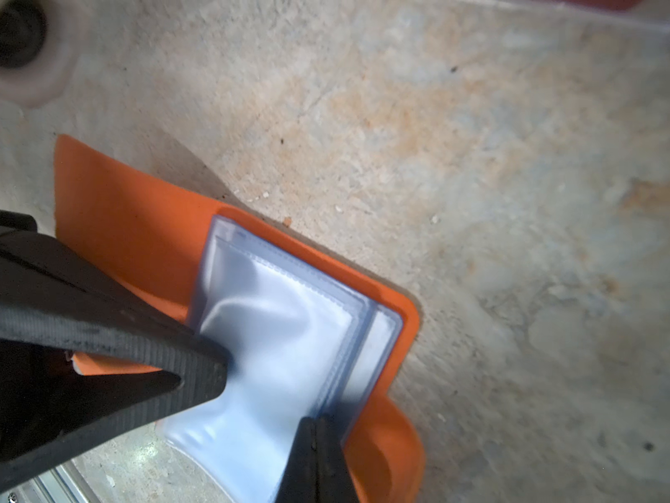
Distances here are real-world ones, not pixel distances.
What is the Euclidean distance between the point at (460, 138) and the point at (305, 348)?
7.2 centimetres
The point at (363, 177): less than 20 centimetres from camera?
Yes
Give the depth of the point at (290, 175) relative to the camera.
9.5 centimetres
